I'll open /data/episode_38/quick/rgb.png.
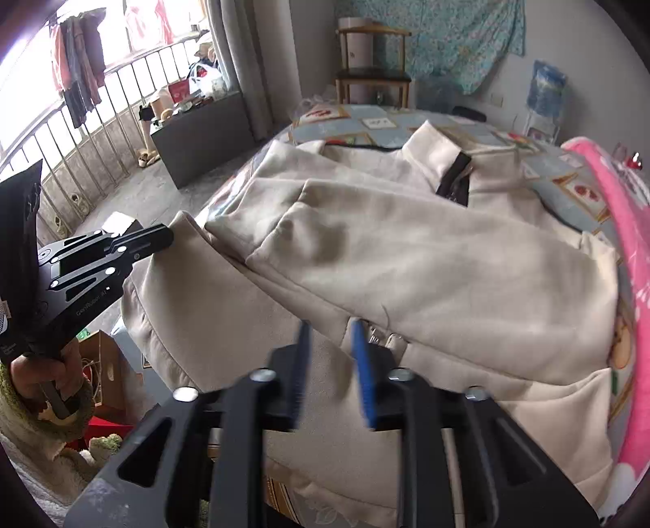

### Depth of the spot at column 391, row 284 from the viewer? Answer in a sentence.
It's roughly 181 mm from the lens.

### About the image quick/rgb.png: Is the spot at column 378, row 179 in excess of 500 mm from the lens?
No

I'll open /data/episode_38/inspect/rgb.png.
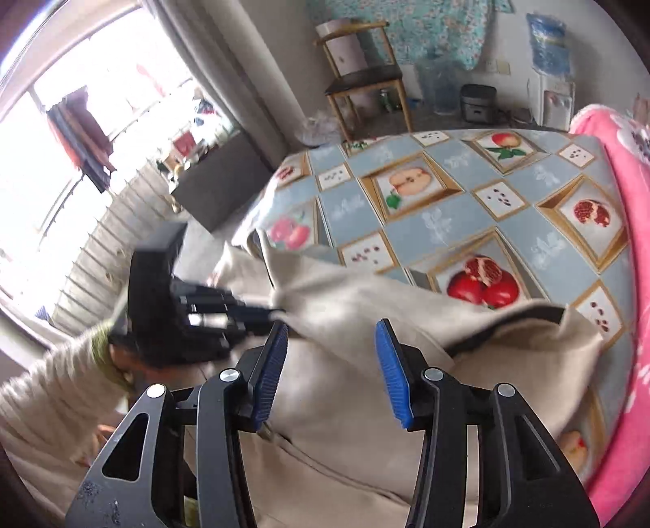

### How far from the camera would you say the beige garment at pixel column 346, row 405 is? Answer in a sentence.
That's 204 mm.

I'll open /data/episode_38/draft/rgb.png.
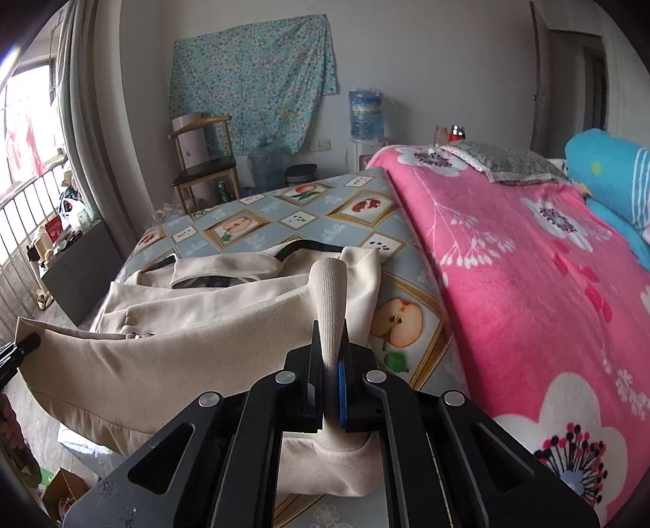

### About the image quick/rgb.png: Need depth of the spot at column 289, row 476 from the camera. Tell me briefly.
114 mm or so.

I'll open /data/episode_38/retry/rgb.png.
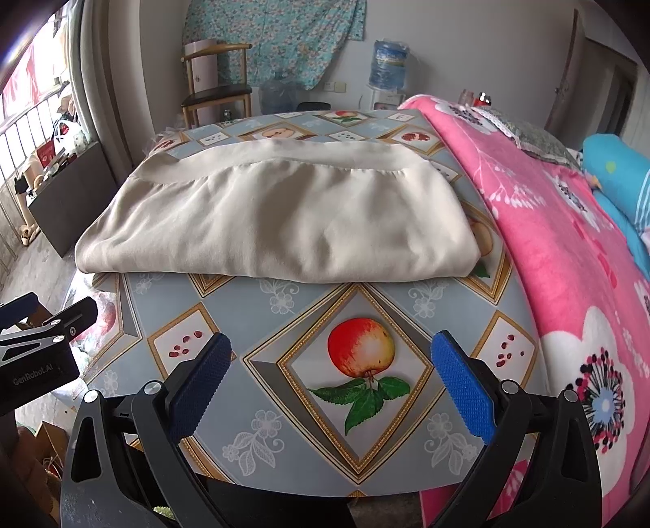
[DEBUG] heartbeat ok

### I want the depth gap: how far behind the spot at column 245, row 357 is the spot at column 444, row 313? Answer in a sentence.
It's 36 mm deeper.

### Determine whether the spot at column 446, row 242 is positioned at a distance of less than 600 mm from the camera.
Yes

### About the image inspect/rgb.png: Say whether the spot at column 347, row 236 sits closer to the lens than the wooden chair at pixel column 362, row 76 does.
Yes

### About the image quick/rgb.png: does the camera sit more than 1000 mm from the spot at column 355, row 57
Yes

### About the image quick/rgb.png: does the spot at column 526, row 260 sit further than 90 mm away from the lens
Yes

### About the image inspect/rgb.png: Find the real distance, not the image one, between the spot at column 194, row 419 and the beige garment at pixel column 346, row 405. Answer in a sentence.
That's roughly 172 mm.

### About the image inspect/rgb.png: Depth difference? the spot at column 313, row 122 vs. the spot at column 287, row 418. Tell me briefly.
Something like 1183 mm.

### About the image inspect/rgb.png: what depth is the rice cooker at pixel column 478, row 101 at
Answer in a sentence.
I'd estimate 983 mm.

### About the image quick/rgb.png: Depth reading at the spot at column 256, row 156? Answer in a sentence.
That's 365 mm.

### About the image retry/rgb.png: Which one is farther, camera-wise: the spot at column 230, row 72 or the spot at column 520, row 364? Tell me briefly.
Farther: the spot at column 230, row 72

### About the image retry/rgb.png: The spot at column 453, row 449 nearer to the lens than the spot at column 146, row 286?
Yes

